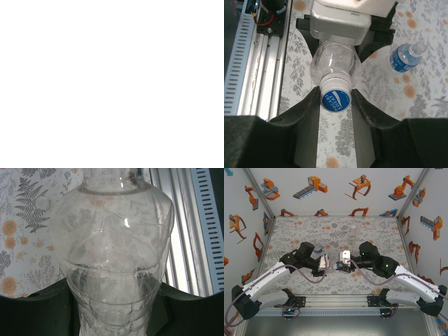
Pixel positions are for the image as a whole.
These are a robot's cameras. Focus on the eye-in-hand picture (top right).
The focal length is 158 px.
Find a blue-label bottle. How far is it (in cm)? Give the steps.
Pixel: (404, 57)
Edge pixels: (391, 66), (424, 44)
Span in the image = √((424 − 391)² + (66 − 44)²) = 40 px
Real span ≈ 9.3 cm
Distance = focal length × real span / span in the image = 158 × 9.3 / 40 = 36.7 cm
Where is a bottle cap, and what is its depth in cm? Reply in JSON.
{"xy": [335, 96], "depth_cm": 14.0}
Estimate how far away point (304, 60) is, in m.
0.443
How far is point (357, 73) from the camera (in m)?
0.181
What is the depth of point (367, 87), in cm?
46.1
